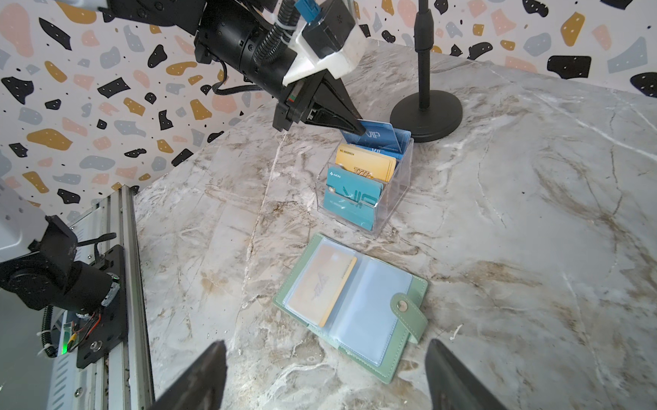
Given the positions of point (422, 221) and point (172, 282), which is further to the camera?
point (172, 282)

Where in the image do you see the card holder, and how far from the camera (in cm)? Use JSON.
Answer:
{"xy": [419, 287], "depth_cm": 27.5}

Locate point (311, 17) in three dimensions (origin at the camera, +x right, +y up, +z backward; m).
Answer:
(-0.013, 0.139, -0.204)

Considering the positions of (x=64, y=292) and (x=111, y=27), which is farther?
(x=111, y=27)

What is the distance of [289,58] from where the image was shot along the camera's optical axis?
0.269 m

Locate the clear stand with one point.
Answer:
(395, 189)

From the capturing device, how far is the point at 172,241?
454mm

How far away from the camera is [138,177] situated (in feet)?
2.112

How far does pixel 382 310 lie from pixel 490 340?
9.9 cm

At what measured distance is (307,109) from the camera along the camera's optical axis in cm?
29.5

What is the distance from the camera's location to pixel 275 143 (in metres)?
0.536

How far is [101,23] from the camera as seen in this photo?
48.9cm

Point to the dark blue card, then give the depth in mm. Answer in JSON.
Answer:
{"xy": [378, 135], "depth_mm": 351}

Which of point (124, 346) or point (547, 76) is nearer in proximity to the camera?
point (124, 346)

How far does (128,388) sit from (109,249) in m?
0.282

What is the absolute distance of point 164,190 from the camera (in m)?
0.561

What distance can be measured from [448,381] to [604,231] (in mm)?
305

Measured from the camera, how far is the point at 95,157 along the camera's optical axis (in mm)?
579

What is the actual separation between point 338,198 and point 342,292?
0.123 m

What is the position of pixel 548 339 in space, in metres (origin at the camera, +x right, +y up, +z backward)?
(0.192, -0.110, -0.224)

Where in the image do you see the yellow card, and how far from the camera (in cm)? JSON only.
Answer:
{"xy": [322, 287], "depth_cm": 30.3}
